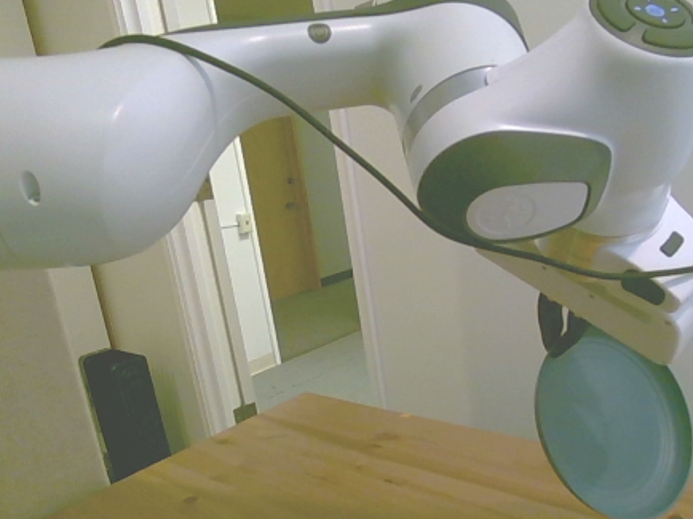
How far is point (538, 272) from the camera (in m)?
0.522
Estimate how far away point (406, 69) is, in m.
0.390
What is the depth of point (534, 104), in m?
0.332
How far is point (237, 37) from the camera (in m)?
0.373
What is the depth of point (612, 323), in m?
0.500
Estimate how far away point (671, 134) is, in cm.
34.6
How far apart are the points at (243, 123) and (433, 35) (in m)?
0.131
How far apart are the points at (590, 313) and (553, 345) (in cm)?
10.4
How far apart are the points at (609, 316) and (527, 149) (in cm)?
21.0
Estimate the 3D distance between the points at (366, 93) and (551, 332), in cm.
28.1
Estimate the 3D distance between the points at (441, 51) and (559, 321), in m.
0.284
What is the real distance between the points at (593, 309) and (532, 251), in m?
0.067
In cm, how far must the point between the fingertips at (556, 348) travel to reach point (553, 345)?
1.0
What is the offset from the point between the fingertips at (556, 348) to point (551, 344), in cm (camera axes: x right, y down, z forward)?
-0.9, -0.5, -1.8
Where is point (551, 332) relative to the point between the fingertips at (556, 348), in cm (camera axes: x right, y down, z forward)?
-1.3, -1.6, -3.4
